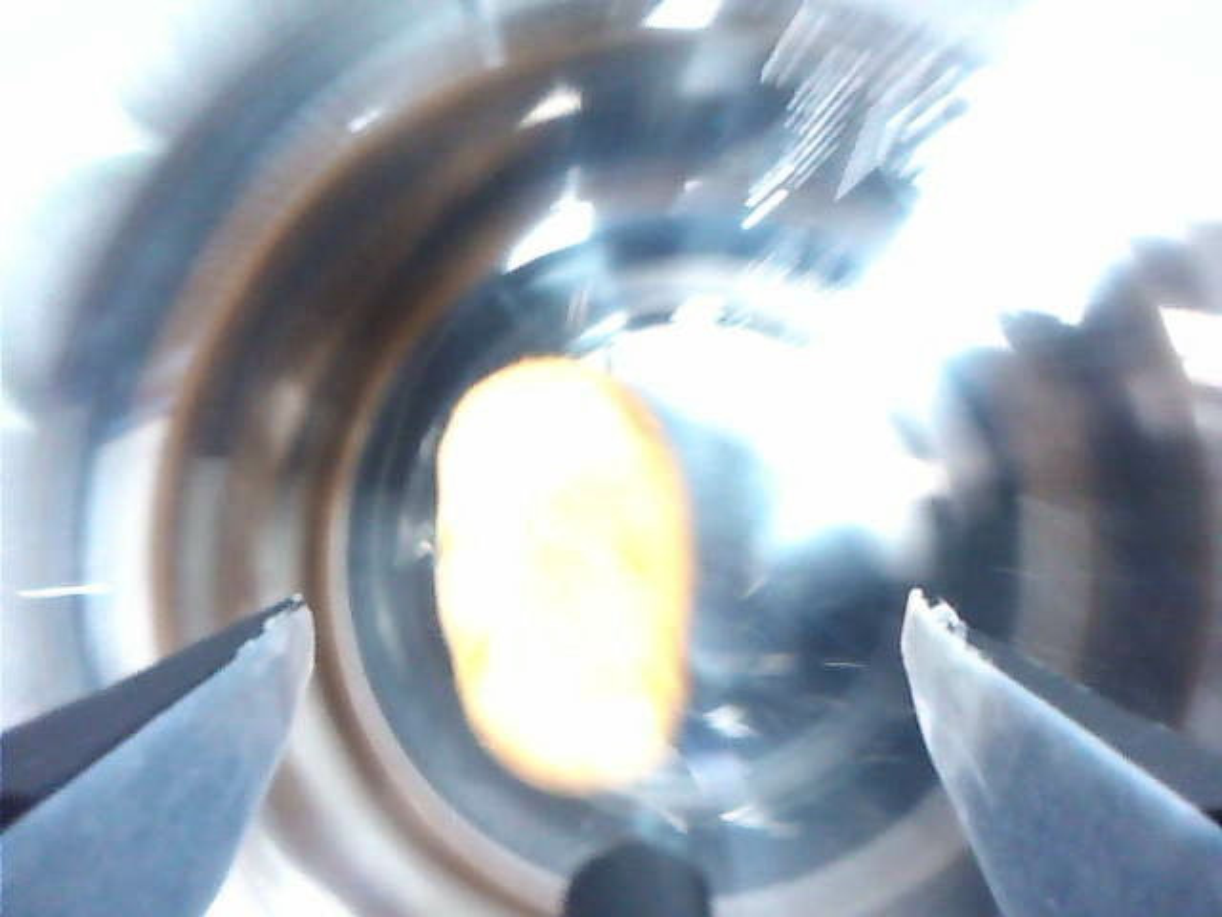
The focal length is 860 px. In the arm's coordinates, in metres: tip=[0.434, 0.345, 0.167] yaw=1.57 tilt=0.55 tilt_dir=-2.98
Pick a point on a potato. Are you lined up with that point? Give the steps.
Potato: pixel (564, 574)
Where the gripper would land: (652, 647)
Offset right in the picture ≈ -0.017 m
Offset up in the picture ≈ 0.014 m
Picture right, in the arm's axes = (cos(yaw), sin(yaw)) = (cos(1.57), sin(1.57)) = (0.001, 1.000)
Picture up, in the arm's axes = (-sin(yaw), cos(yaw)) = (-1.000, 0.001)
Move = offset right * picture right + offset up * picture up = -0.017 * (0.001, 1.000) + 0.014 * (-1.000, 0.001) = (-0.014, -0.017) m
Target = tip + move = (0.434, 0.345) + (-0.014, -0.017) = (0.420, 0.328) m
Length of the move = sqrt((-0.014)^2 + (-0.017)^2) = 0.022 m
Lined up (within 0.02 m)? 0.022 >= 0.02, so no
